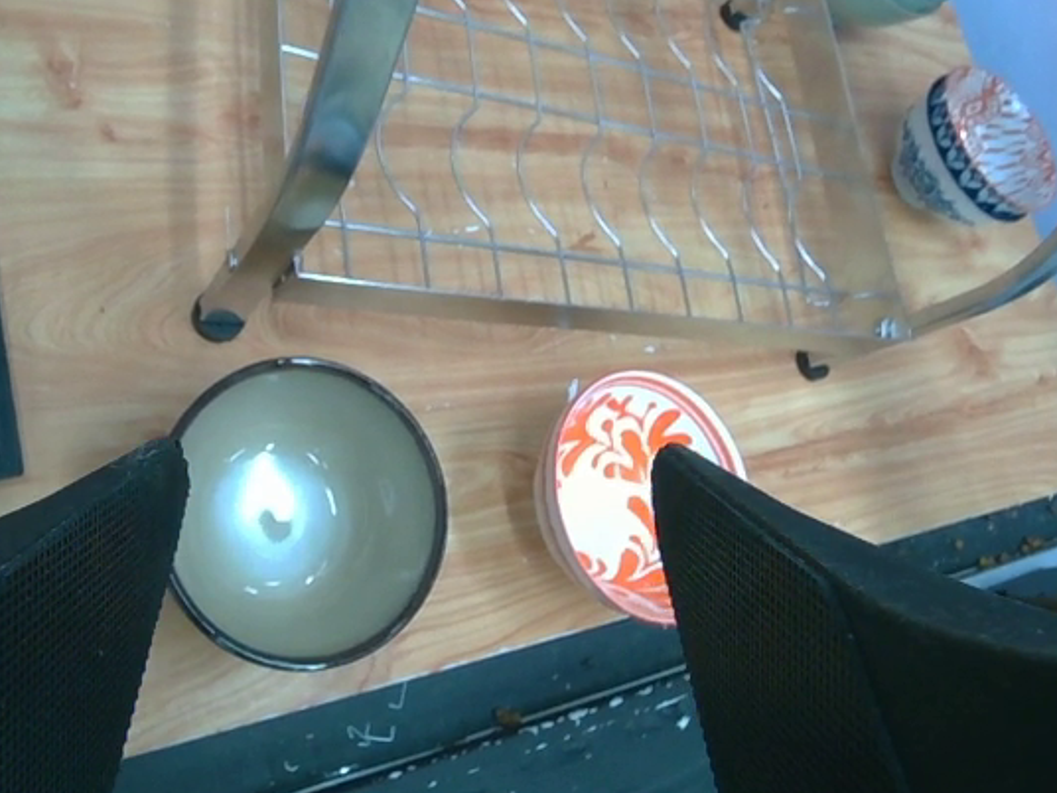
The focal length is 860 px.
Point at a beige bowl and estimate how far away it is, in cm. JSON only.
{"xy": [314, 517], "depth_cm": 35.6}
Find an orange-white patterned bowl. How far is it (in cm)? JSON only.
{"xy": [634, 415], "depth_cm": 42.2}
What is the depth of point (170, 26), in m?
0.406
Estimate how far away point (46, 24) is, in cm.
37.8
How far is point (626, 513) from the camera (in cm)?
42.5
